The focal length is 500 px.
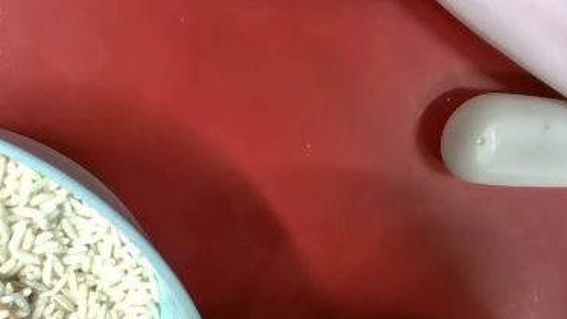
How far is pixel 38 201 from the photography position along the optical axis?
0.327ft

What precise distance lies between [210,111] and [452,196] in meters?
0.067

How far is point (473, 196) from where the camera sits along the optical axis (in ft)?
0.447

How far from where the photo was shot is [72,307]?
10.6 centimetres

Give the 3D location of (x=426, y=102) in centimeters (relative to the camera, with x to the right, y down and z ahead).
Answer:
(3.4, -1.3, 12.7)

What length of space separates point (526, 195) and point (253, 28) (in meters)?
0.085

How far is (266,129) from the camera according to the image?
0.119 metres

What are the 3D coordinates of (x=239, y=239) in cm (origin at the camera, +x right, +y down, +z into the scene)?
(-1.1, 2.0, 12.4)

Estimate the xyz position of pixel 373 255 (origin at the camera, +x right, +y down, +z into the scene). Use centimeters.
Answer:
(2.3, 2.6, 13.4)

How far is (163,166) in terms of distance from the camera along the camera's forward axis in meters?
0.115

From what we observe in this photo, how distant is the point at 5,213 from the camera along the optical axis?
98mm

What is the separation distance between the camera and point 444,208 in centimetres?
13.5

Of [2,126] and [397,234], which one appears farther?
[397,234]

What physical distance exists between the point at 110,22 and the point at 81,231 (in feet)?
0.152

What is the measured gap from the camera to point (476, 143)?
12.4cm

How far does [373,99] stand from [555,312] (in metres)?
0.088

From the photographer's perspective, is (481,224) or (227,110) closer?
(227,110)

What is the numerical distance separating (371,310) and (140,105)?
0.083 meters

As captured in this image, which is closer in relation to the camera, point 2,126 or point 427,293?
point 2,126

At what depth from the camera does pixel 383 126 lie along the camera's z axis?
0.413 ft

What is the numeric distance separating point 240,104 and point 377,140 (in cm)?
3.5
